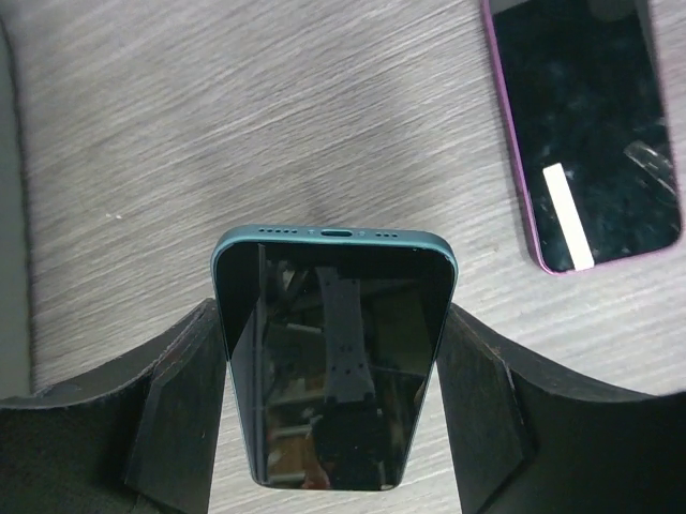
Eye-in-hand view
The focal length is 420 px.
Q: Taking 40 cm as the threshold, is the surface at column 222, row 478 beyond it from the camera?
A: nope
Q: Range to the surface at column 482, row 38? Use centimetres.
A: approximately 20.4 cm
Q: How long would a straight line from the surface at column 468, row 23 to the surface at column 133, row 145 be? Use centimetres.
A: approximately 18.8 cm
